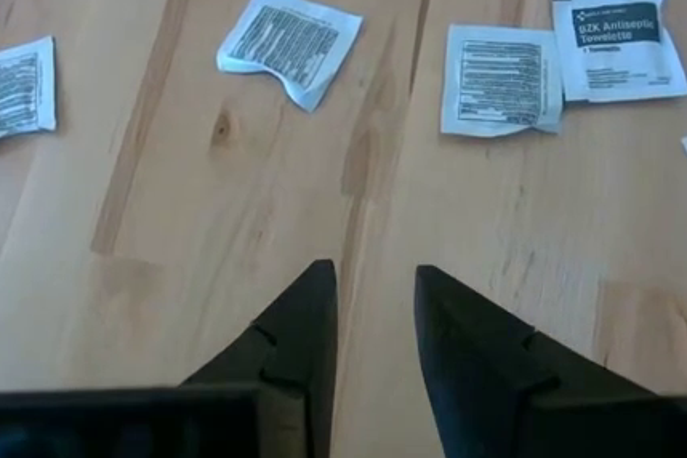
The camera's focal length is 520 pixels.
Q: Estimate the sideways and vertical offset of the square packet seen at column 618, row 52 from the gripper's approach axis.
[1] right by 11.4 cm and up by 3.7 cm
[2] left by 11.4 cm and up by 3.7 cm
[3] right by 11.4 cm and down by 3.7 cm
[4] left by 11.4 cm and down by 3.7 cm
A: [1]
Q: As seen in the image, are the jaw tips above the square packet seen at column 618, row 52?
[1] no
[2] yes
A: [1]
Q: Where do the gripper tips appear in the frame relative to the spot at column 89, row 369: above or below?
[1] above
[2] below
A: [1]
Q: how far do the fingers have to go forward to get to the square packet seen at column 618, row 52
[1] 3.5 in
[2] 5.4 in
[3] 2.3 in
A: [2]
